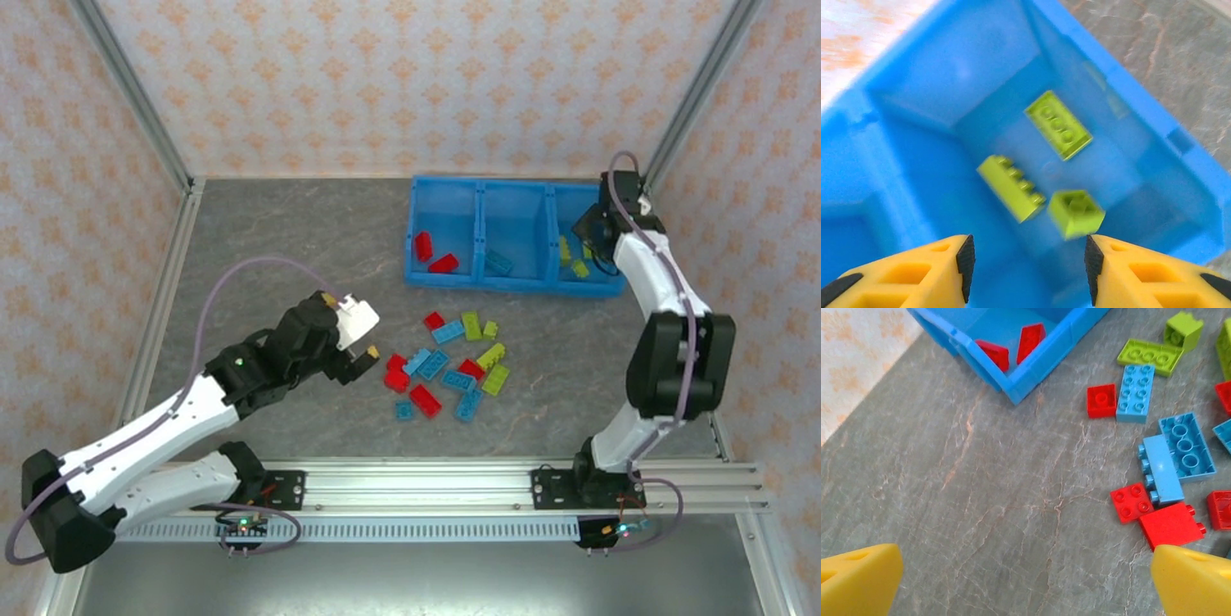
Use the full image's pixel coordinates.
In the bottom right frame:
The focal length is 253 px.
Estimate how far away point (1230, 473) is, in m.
0.233
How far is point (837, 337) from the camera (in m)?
0.454
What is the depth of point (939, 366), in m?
0.453
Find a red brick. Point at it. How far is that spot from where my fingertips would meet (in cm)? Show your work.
Where the fingertips would meet: at (1026, 556), depth ≈ 9.4 cm
Red brick: at (1170, 525), depth ≈ 21.0 cm
Forward = object depth − fingertip depth = 21.0 − 9.4 = 11.6 cm
Right of the fingertips ≈ 12.3 cm
Down from the fingertips ≈ 1.8 cm
Distance = √(forward² + right² + down²) = √(11.6² + 12.3² + 1.8²) = 17.0 cm
